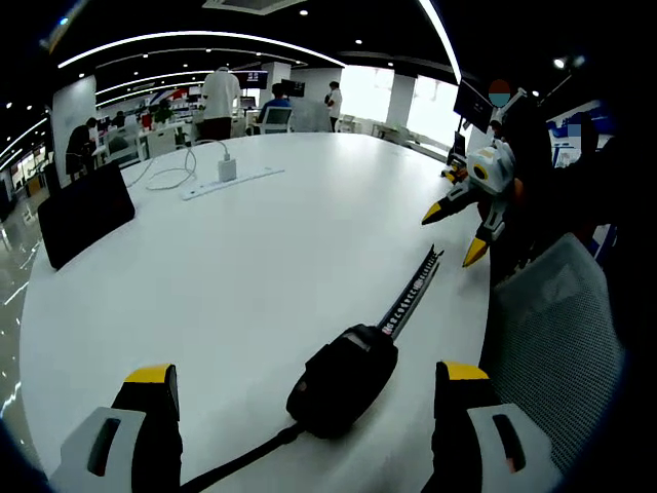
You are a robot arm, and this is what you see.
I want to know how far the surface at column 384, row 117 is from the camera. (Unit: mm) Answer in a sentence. The depth of the surface at column 384, row 117 is 4475mm.
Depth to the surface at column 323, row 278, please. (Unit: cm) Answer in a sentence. From where the picture was taken, the surface at column 323, row 278 is about 27.6cm away.
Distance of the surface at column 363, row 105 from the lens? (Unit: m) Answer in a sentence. The estimated depth of the surface at column 363, row 105 from the camera is 4.611m.
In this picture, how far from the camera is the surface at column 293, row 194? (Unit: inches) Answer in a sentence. In camera coordinates, the surface at column 293, row 194 has a depth of 18.1in.
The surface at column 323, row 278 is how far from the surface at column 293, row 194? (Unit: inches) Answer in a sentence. The vector from the surface at column 293, row 194 to the surface at column 323, row 278 has a length of 10.0in.
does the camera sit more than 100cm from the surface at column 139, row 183 No
